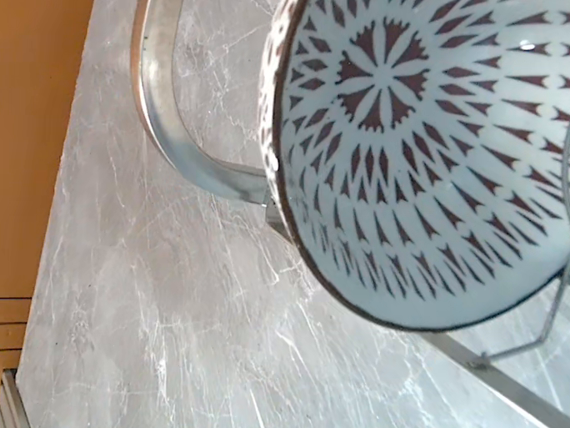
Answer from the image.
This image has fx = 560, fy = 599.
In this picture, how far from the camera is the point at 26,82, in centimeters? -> 65.9 centimeters.
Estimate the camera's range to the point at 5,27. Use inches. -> 24.6 inches.
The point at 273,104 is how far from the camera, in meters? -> 0.116 meters.
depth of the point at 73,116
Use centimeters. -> 63.9 centimeters.
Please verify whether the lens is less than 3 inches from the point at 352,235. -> Nope.
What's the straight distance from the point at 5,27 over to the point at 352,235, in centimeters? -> 62.0 centimeters.
